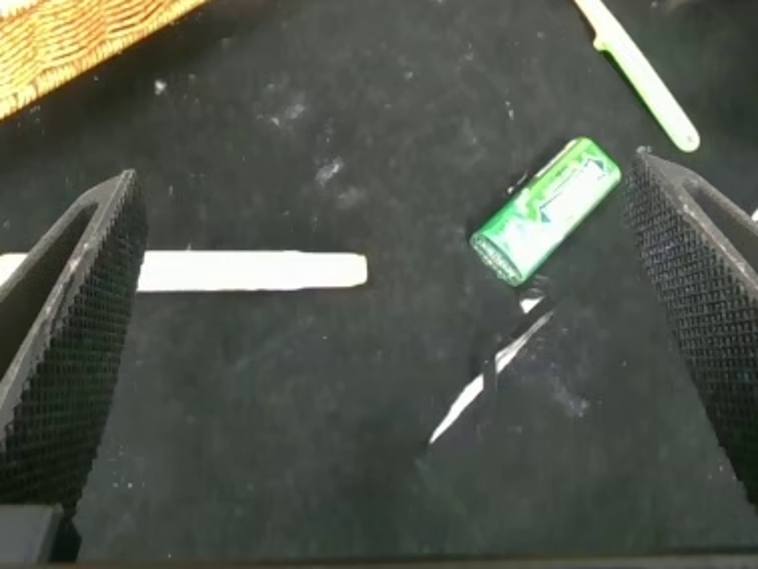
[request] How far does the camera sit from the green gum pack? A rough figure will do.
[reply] Roughly 31 centimetres
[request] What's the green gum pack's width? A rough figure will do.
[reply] Roughly 3 centimetres
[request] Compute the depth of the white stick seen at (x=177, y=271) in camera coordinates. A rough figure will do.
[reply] Roughly 27 centimetres
